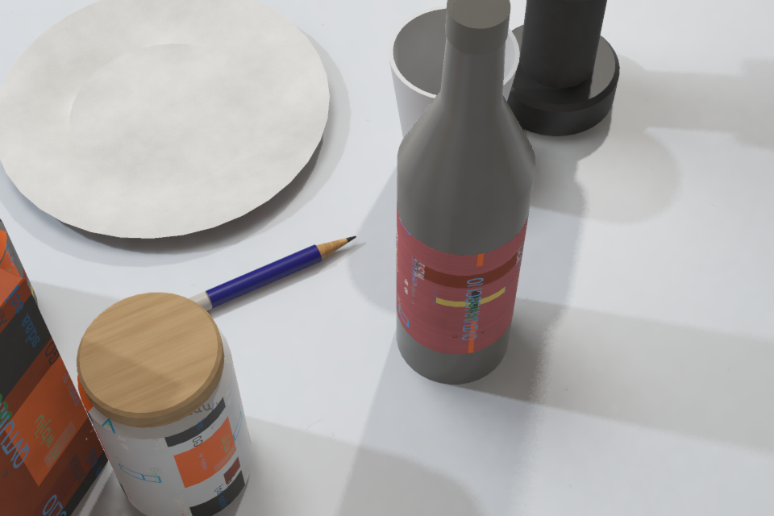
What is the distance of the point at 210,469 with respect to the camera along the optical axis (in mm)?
686

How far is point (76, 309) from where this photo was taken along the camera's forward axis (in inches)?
32.38

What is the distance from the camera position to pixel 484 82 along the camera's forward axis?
58.4 cm

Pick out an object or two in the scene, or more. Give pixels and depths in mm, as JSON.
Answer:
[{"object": "marker", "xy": [267, 274], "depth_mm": 824}, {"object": "bottle", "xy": [463, 207], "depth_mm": 632}]

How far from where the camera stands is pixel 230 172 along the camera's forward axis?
0.880m

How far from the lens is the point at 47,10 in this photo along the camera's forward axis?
986 millimetres

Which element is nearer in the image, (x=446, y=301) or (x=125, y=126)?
(x=446, y=301)

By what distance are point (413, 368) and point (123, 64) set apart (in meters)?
0.353

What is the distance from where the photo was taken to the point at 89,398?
0.631m

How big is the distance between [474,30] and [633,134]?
384mm

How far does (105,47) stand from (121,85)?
41mm

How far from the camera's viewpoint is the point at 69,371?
795mm

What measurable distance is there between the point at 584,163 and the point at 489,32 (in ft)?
1.158

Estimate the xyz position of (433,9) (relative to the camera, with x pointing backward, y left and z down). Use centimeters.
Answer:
(-82.9, -3.2, -17.2)

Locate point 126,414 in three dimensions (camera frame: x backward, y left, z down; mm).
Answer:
(-620, 134, 81)

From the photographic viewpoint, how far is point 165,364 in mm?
635

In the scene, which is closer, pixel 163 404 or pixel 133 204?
pixel 163 404
